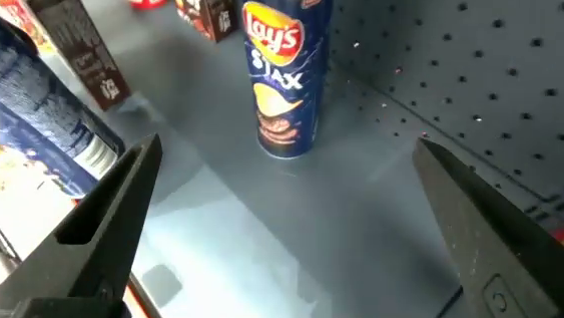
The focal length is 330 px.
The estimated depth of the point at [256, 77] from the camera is 0.266 meters.
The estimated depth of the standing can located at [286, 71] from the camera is 0.246 meters.
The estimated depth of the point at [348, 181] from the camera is 0.353 meters.
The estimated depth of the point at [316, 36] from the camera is 0.226 meters.
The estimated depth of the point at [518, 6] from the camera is 0.189 meters.
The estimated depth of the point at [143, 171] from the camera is 0.103 meters.
